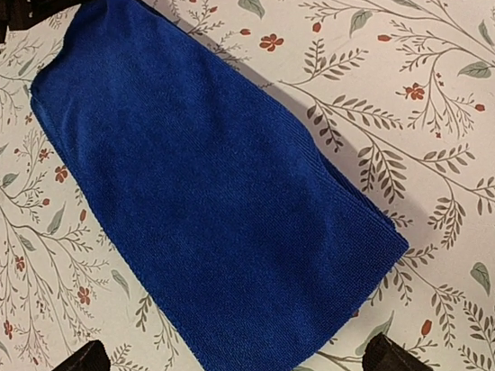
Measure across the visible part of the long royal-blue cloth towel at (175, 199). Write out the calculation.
Real span: about 14.0 cm
Edge pixels: (119, 251), (280, 104)
Apparent span = sqrt((280 - 119)^2 + (251 - 104)^2) = 218 px
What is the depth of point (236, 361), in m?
0.162
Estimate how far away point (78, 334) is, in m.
0.207
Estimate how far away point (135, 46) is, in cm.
21.8
